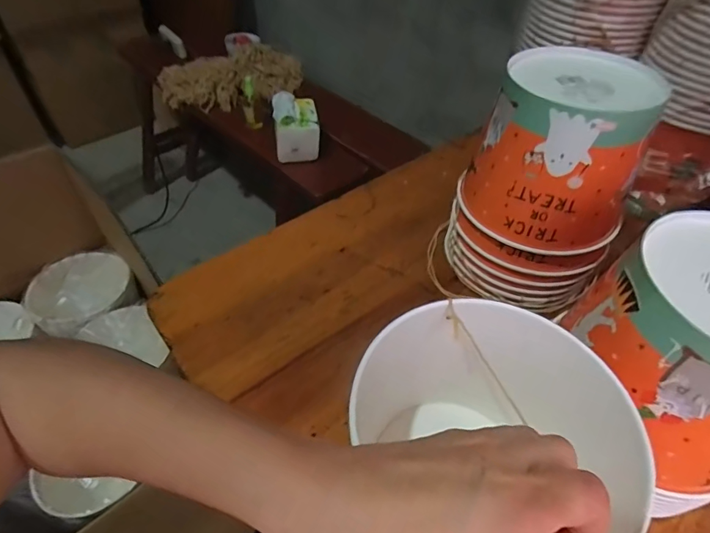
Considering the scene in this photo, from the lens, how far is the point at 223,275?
463mm

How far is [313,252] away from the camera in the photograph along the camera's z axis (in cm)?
51.0

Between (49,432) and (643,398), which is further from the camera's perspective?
(643,398)

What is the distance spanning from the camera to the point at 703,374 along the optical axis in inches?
9.48

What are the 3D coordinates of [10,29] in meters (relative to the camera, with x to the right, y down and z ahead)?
(-1.140, -0.783, 1.427)

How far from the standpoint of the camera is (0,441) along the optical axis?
21.0 cm

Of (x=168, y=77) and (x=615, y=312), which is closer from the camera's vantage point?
(x=615, y=312)

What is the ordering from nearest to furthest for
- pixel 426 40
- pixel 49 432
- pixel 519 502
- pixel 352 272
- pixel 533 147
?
pixel 519 502
pixel 49 432
pixel 533 147
pixel 352 272
pixel 426 40

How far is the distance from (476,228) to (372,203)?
16.8cm

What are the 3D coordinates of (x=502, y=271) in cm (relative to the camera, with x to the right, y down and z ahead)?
(15.5, 0.5, 45.3)

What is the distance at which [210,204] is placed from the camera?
62.79 inches

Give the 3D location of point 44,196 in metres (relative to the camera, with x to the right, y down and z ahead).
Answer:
(-0.517, -0.117, 0.719)

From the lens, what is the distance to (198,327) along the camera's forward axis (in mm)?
435

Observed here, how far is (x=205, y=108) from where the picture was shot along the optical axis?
44.16 inches

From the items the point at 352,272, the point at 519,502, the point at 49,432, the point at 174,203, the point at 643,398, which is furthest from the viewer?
the point at 174,203

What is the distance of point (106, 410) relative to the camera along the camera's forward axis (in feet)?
0.752

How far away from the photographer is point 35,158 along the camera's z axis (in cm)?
66.4

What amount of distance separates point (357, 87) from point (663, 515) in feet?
4.360

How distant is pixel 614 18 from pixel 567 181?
0.274m

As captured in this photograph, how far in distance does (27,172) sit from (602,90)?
77.0cm

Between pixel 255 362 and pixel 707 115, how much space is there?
540 millimetres

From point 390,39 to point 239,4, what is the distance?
735 mm

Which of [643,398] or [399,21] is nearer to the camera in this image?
[643,398]
